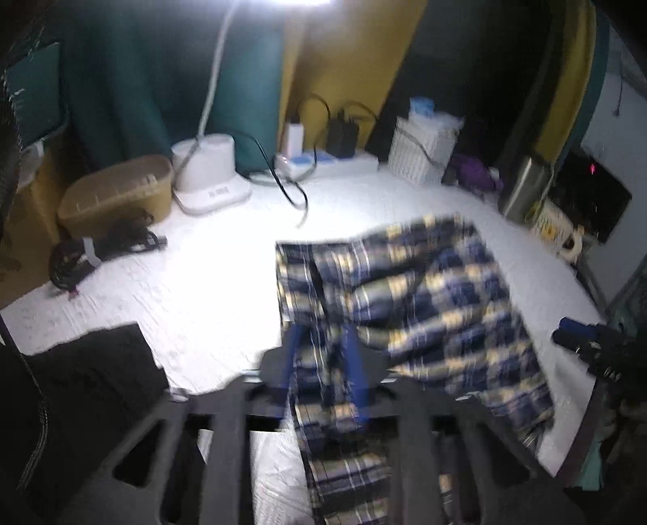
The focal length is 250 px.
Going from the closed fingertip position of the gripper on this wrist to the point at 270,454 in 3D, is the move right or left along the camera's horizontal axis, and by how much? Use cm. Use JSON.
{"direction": "left", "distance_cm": 3.4}

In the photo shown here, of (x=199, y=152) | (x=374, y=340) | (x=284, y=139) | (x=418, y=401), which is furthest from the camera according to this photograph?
(x=284, y=139)

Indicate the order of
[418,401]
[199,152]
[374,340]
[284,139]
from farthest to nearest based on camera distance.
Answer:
[284,139], [199,152], [374,340], [418,401]

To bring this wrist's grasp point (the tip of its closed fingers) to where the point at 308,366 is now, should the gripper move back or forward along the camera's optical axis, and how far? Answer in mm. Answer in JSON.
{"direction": "forward", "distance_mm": 46}

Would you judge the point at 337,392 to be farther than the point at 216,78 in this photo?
No

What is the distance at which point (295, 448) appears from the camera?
13.8 centimetres

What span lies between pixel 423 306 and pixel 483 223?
0.999 feet

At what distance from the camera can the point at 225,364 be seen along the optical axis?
0.172 metres

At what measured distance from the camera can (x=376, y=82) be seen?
34.0 cm

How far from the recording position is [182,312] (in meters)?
0.194

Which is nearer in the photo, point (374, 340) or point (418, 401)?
point (418, 401)

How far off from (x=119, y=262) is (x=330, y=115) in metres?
0.393

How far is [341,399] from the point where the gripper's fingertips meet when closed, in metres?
0.068

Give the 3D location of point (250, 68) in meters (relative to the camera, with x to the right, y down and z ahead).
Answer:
(-0.084, -0.239, 0.218)

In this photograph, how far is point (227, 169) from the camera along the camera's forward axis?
0.324 m

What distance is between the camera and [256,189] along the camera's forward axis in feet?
1.151

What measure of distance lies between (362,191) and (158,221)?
0.310 meters

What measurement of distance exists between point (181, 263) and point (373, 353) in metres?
0.220

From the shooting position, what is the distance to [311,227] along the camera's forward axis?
30.6cm

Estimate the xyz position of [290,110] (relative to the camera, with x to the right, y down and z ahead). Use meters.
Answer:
(-0.051, -0.264, 0.355)

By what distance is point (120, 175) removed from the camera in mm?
233

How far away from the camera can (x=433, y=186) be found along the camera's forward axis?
46.0 cm

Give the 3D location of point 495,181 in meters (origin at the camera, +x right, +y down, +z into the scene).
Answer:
(0.425, -0.211, 0.470)

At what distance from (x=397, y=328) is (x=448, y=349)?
2.15 inches

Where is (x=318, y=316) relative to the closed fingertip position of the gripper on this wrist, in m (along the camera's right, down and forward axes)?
(-0.002, 0.006, 0.079)

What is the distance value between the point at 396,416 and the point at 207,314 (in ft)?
0.604
